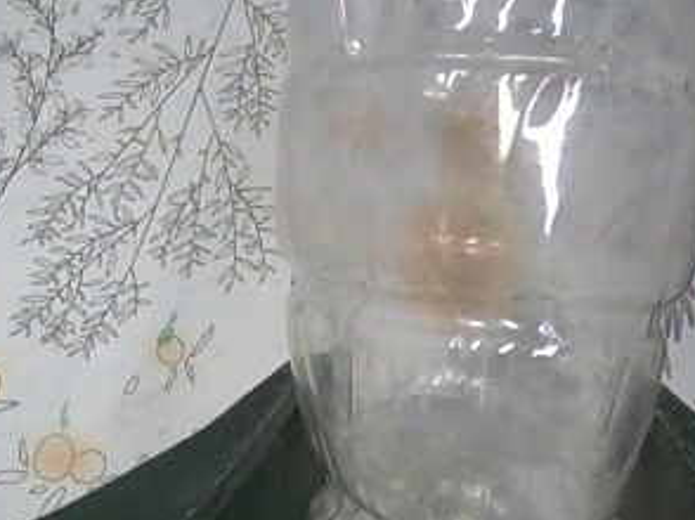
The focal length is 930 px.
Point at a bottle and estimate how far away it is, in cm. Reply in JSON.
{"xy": [495, 138], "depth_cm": 9.4}
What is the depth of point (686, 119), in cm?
10.3
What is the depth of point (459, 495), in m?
0.095
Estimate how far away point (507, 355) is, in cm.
9.4
